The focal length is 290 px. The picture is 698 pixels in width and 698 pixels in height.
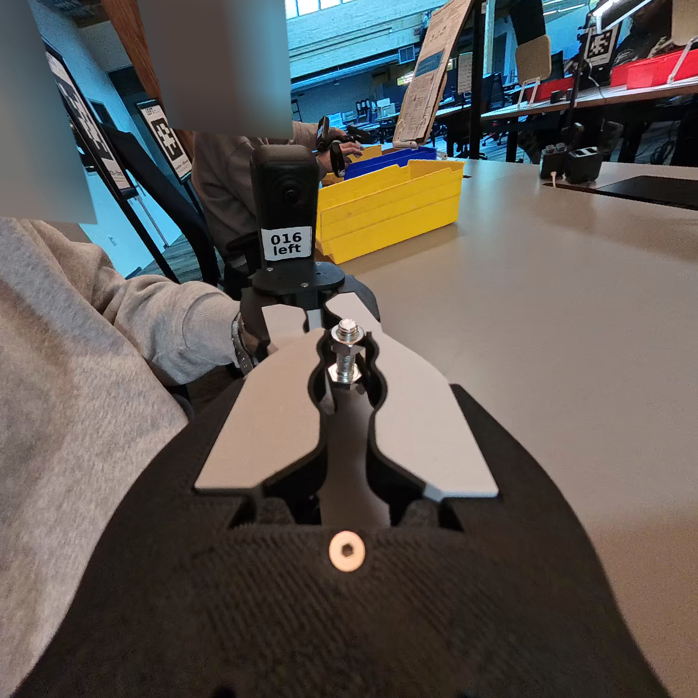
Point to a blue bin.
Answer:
[389, 160]

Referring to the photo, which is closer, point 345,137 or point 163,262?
point 163,262

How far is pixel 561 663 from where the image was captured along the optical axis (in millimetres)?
40

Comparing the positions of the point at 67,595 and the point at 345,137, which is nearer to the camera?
the point at 67,595

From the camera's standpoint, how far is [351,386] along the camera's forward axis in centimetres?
15.6

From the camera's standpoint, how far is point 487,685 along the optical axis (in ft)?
0.12

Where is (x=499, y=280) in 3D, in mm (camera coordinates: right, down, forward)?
(200, -91, 390)

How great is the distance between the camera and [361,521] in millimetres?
196

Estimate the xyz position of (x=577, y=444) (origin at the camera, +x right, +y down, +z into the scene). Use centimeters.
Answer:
(15.8, 6.6, 20.3)

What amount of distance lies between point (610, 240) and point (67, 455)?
0.64 meters

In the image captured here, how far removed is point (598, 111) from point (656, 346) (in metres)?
2.39

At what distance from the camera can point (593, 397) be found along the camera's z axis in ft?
0.74

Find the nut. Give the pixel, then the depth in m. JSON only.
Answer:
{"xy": [348, 349], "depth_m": 0.137}

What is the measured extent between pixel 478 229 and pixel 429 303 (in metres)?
0.26

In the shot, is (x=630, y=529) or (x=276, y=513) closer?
(x=276, y=513)

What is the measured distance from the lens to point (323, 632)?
0.04 meters

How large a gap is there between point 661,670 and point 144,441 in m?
0.34

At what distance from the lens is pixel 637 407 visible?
0.21 m

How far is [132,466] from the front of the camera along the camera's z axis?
0.783 feet
